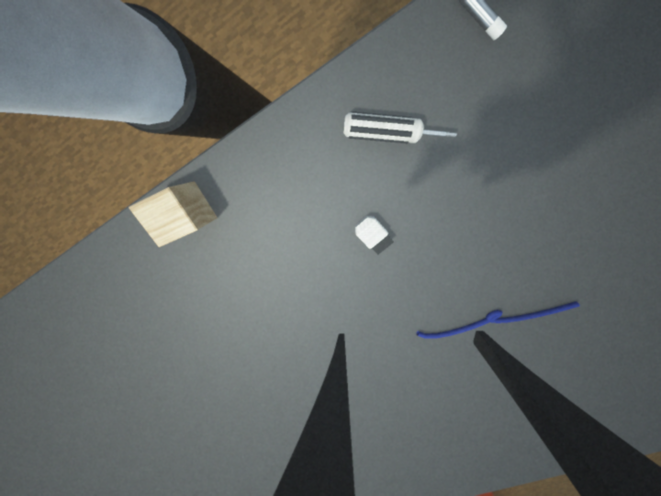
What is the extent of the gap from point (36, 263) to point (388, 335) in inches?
74.48

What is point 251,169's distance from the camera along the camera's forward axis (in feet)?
0.788

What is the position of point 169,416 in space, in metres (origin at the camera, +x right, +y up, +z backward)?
(-0.277, -0.290, -0.400)

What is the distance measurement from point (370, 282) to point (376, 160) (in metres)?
0.143

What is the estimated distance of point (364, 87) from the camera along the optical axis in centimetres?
21.1

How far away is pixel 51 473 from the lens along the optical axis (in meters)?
0.478

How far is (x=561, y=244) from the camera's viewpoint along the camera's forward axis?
0.268 meters

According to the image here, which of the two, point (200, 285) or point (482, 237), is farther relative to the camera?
point (200, 285)

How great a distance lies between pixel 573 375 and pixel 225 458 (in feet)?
2.014

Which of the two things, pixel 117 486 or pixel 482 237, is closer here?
pixel 482 237

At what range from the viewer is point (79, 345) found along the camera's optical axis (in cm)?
33.9

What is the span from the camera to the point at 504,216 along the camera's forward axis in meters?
0.256

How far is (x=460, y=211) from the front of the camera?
0.834ft

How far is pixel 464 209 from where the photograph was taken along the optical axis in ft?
0.831

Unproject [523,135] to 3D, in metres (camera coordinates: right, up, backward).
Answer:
(0.186, 0.108, -0.224)

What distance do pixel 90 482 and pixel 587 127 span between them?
3.288 ft

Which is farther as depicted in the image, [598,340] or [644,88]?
[598,340]
